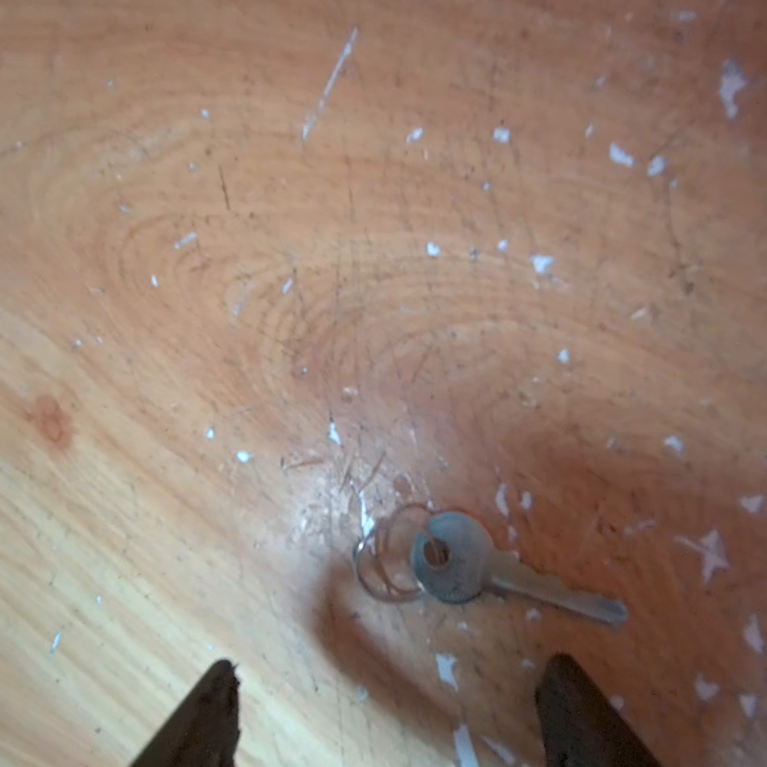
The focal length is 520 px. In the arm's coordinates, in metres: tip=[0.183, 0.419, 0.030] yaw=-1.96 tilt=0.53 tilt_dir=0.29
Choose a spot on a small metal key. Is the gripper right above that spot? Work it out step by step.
Small metal key: pixel (459, 565)
Spot straight below the gripper: (411, 645)
Gap right in the picture: about 0.009 m
Gap up in the picture: about 0.017 m
Picture right, in the arm's axes = (cos(yaw), sin(yaw)) = (cos(-1.96), sin(-1.96)) = (-0.379, -0.925)
Picture up, in the arm's axes = (-sin(yaw), cos(yaw)) = (0.925, -0.379)
Move = gap right * picture right + gap up * picture up = 0.009 * (-0.379, -0.925) + 0.017 * (0.925, -0.379) = (0.012, -0.015) m
Target = tip + move = (0.183, 0.419) + (0.012, -0.015) = (0.195, 0.404) m
Distance to move = sqrt(0.012^2 + (-0.015)^2) = 0.019 m
Lined up (within 0.02 m)? 0.019 < 0.02, so yes
